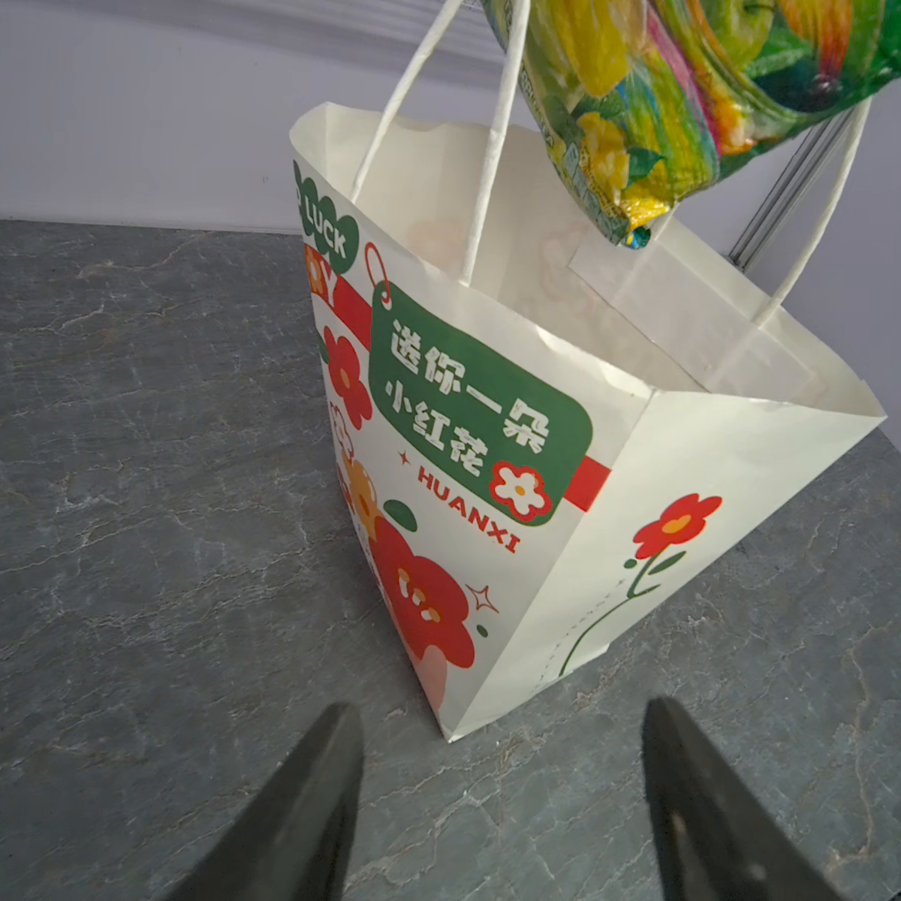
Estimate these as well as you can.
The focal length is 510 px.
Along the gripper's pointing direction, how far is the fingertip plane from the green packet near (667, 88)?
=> 11.4 centimetres.
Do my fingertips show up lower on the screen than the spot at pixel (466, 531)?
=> Yes.
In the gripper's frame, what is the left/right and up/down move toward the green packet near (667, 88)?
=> Right by 5.3 centimetres / up by 10.8 centimetres.
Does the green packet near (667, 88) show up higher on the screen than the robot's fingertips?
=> Yes.
